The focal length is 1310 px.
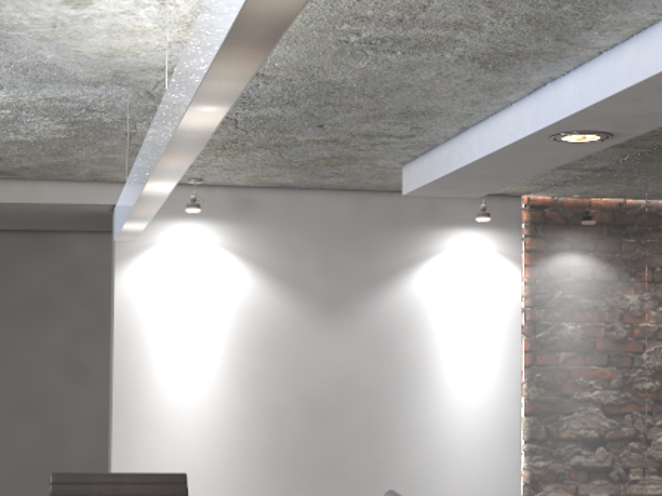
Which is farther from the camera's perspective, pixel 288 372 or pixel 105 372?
pixel 105 372

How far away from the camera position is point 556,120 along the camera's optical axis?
433 cm

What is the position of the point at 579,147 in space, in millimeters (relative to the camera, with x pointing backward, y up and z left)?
(-4811, 359, -891)

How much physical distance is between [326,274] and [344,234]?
23cm

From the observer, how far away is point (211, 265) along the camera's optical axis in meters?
6.78

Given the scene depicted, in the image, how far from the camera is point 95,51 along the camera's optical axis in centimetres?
394

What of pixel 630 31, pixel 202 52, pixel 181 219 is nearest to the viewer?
pixel 202 52

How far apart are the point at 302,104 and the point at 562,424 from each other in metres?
2.57

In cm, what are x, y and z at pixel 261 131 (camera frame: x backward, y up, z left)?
(-526, 47, 28)

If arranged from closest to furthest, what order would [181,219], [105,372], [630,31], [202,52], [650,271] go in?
[202,52] → [630,31] → [650,271] → [181,219] → [105,372]

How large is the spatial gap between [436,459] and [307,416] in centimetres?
73

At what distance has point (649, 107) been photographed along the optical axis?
4.09 m

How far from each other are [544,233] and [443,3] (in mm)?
3527

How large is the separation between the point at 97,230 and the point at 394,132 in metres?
3.18

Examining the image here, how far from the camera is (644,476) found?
5613 millimetres

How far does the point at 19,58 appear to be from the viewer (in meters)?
4.03

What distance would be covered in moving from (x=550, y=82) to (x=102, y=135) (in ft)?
6.31

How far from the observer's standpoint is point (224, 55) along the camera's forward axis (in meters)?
1.79

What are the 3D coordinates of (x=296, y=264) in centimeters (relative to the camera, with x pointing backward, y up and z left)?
(-687, -9, 18)

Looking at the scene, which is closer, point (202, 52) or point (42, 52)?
point (202, 52)

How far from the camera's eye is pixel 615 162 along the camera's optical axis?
6007 mm

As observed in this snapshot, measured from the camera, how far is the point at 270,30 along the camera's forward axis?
65.4 inches
